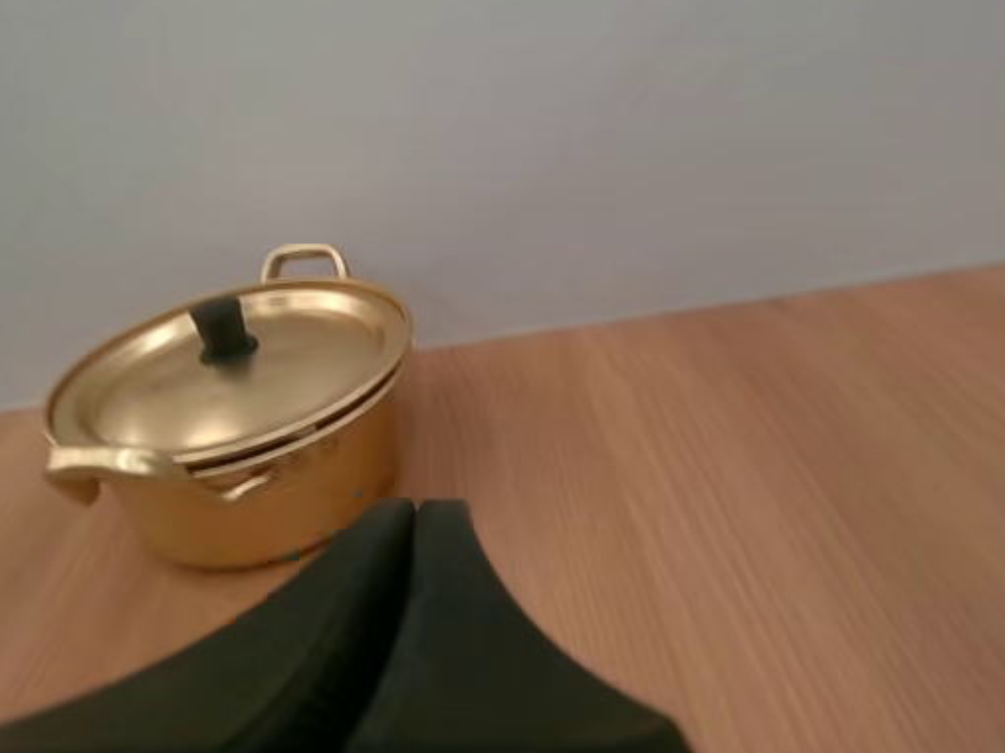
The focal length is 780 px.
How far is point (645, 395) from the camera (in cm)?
42.6
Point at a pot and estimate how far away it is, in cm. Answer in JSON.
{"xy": [234, 429], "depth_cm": 30.5}
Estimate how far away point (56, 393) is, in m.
0.345
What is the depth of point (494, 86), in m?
0.438
